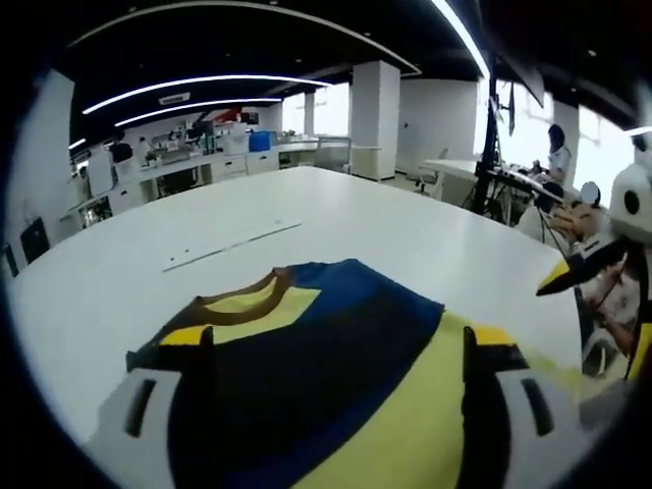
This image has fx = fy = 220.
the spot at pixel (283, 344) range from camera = 18.4 cm
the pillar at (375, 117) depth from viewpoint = 341.3 cm
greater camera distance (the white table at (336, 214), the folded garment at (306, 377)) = the white table
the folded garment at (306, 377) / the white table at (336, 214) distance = 37.7 cm
